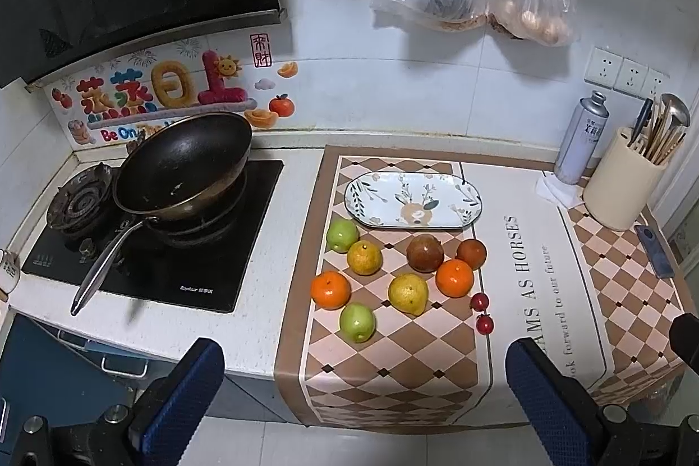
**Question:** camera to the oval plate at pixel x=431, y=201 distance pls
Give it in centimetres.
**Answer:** Approximately 70.5 cm.

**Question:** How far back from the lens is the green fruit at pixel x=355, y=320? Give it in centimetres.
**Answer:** Somewhere near 49.6 cm.

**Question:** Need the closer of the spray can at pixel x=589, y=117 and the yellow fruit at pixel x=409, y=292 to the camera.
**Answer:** The closer one is the yellow fruit.

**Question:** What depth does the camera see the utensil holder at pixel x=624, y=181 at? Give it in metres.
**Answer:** That's 0.576 m.

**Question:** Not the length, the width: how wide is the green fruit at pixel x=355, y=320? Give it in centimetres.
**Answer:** Roughly 5.5 cm.

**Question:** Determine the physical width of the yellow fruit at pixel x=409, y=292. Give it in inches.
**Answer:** Approximately 2.4 in.

